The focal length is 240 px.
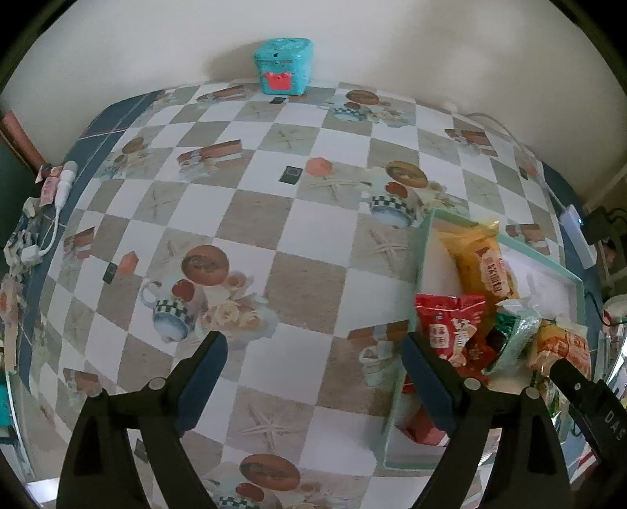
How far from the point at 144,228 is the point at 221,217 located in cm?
10.4

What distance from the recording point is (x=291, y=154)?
26.3 cm

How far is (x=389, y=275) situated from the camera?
0.701 feet

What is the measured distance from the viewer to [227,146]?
10.68 inches

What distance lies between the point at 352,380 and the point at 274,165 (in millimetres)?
236

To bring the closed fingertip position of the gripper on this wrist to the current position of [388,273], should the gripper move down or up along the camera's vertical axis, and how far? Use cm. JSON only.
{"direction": "up", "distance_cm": 3.0}

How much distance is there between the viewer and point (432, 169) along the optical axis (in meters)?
0.26

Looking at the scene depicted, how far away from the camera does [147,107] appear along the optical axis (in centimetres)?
33.2

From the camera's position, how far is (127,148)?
28.6 centimetres

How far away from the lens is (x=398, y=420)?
0.17 meters

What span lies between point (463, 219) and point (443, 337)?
0.12 m

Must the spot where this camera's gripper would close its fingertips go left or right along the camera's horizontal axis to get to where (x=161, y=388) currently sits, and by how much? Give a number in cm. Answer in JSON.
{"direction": "left", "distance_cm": 5.3}

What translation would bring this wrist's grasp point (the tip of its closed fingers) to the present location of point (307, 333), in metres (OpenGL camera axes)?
(-0.004, -0.019, -0.065)

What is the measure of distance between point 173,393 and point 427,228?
22.2cm

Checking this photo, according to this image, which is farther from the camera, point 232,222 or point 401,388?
point 232,222

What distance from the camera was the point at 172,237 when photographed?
0.23 metres

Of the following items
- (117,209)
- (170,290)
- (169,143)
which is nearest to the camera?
(170,290)

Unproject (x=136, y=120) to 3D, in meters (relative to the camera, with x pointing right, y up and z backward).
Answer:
(-0.356, 0.302, -0.318)

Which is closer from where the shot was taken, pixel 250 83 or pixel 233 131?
pixel 233 131

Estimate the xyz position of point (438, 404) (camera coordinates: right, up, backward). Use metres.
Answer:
(0.045, -0.049, -0.068)

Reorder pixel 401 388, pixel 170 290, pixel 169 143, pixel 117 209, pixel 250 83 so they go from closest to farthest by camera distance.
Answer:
pixel 401 388
pixel 170 290
pixel 117 209
pixel 169 143
pixel 250 83

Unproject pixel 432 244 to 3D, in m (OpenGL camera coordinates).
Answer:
(0.118, 0.024, -0.215)

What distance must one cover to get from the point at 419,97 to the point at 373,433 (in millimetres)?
488

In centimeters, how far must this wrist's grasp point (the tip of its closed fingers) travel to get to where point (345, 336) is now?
7.3

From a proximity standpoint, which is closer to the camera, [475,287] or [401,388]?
[401,388]

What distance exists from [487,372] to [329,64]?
482 millimetres

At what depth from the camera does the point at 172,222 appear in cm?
23.3
